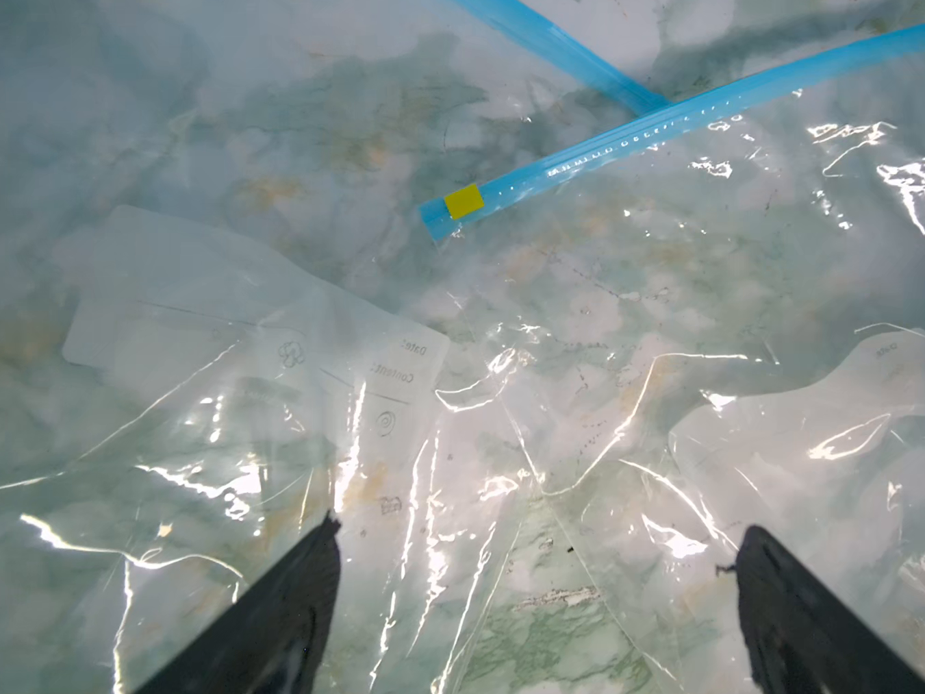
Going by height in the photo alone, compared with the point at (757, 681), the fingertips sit higher.
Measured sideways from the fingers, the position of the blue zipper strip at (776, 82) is 12.5 cm right.
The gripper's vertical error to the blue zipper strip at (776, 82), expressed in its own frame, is 7.1 cm up.
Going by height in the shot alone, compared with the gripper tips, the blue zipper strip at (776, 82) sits higher.
